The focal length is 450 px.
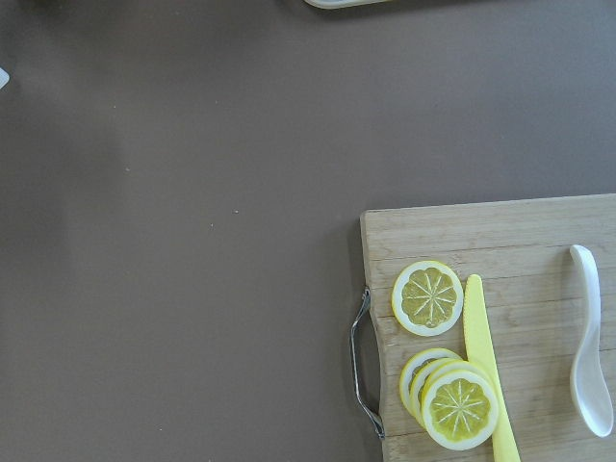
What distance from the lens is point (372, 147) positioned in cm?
38.5

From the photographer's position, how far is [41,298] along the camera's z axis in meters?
0.338

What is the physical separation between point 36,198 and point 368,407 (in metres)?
0.307

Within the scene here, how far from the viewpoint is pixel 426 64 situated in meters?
0.401

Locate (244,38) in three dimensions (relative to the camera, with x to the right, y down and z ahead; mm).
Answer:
(-55, -168, 384)

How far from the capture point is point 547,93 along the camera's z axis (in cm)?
41.1

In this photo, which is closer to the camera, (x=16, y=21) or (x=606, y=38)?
(x=16, y=21)

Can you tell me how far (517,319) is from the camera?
366 millimetres

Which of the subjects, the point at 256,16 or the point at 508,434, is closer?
the point at 508,434

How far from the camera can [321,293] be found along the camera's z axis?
364mm

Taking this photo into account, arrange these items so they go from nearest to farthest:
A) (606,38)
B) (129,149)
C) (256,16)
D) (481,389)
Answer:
(481,389) → (129,149) → (256,16) → (606,38)

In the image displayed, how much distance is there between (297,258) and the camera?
36.5 centimetres

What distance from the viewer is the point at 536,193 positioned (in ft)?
1.304

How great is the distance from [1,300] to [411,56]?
390mm

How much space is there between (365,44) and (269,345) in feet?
0.891

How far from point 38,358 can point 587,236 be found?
453mm

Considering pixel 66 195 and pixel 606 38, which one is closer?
pixel 66 195

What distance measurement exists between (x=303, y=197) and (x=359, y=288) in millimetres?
88

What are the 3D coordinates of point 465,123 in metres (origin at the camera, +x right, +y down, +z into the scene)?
(0.139, -0.098, 0.398)

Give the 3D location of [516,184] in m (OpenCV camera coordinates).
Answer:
(0.184, -0.044, 0.396)

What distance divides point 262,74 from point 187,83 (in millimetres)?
63

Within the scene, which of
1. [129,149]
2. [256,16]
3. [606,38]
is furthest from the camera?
[606,38]

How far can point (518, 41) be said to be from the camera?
1.360 feet
